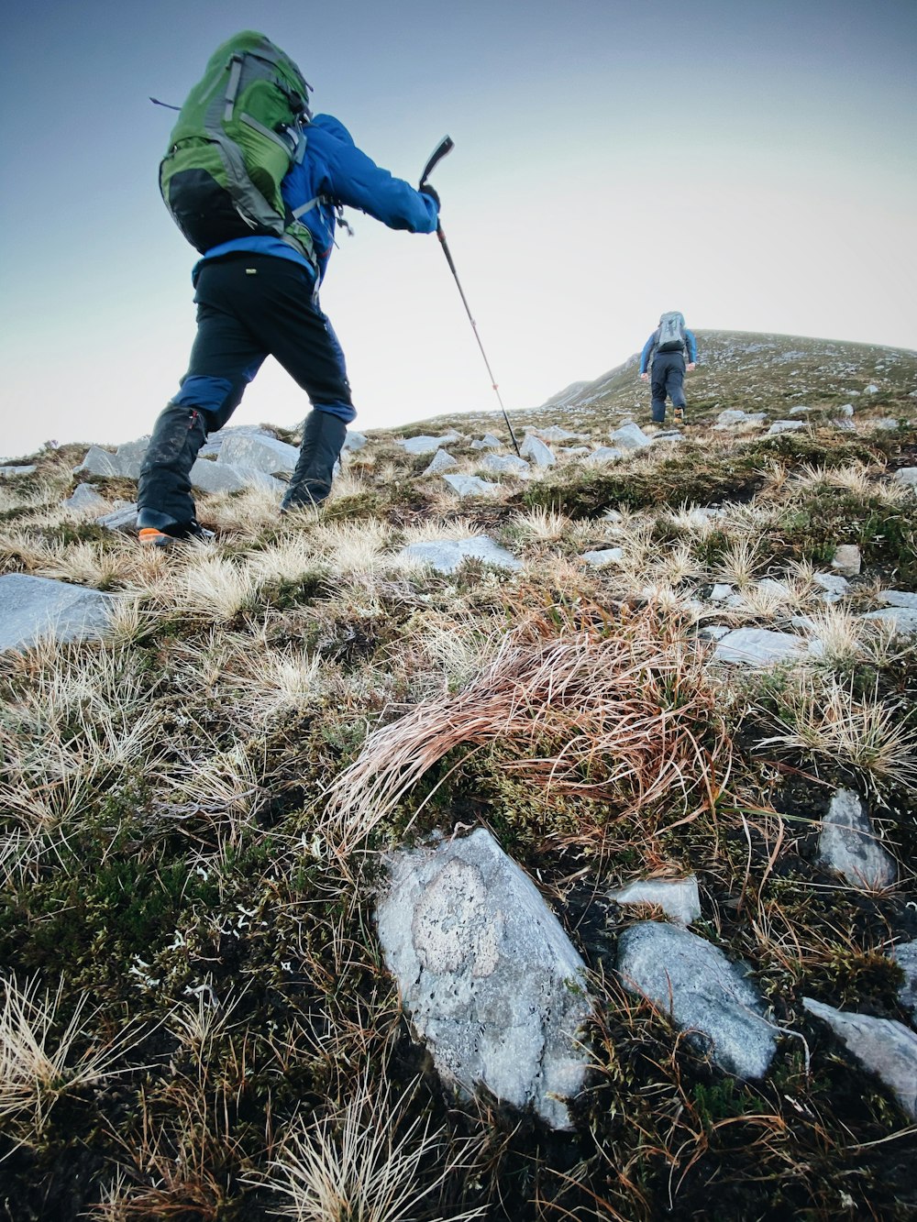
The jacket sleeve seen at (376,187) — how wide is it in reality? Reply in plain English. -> Just about 15 centimeters.
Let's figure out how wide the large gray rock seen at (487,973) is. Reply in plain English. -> 23 centimeters wide.
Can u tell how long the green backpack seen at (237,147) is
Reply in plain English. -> 61 centimeters end to end.
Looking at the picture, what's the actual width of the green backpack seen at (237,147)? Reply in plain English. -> 38 centimeters
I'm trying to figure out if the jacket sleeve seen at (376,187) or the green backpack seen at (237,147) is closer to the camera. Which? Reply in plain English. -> The green backpack, by the look of it.
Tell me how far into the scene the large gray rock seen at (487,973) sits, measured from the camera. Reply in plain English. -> Its depth is about 78 centimeters.
